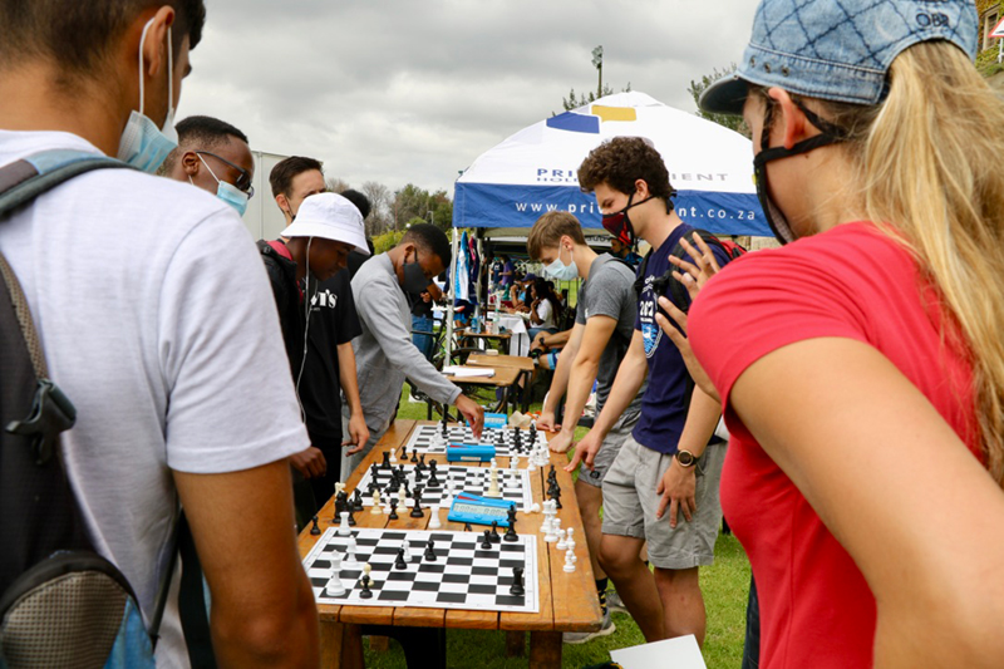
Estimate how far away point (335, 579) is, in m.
2.217
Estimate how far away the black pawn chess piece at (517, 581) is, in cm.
225.2
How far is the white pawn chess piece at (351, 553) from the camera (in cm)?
246.5
